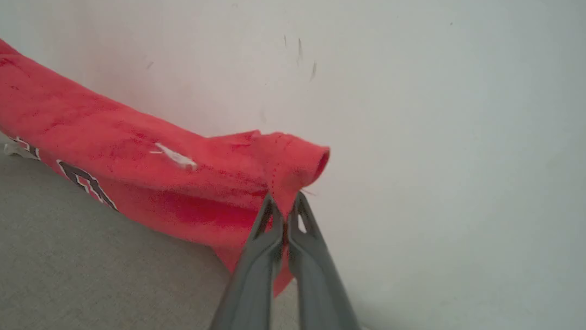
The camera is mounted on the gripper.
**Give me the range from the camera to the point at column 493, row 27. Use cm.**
Roughly 19.4 centimetres.

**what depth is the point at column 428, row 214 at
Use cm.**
Roughly 26.7 centimetres.

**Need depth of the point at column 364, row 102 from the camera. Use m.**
Roughly 0.246 metres.

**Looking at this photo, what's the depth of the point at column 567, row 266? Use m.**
Roughly 0.247 metres.

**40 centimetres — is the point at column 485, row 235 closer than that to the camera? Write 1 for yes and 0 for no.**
1

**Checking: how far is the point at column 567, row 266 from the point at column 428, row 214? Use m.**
Roughly 0.136 metres.

